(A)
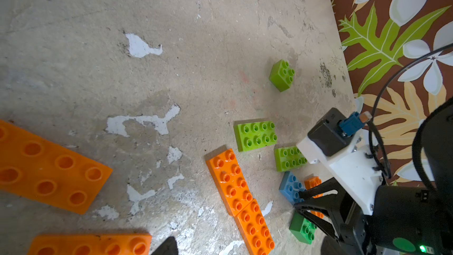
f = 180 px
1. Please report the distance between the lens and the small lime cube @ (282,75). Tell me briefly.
It's 26.7 centimeters away.
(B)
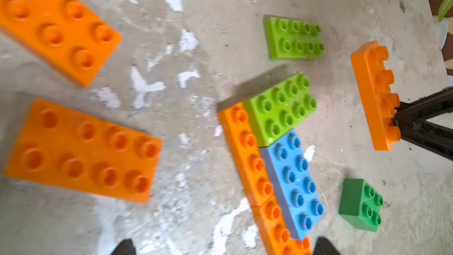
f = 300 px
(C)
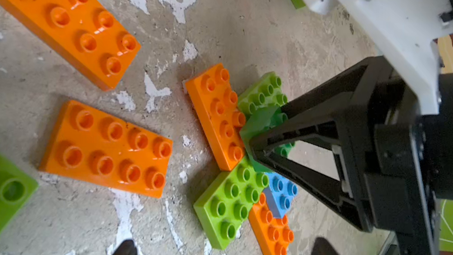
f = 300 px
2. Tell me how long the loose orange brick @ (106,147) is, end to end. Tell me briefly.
Around 6.4 centimeters long.
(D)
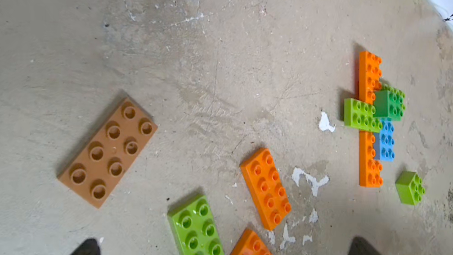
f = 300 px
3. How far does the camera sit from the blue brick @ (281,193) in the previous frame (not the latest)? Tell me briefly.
The camera is 24.7 centimeters from the blue brick @ (281,193) in the previous frame (not the latest).
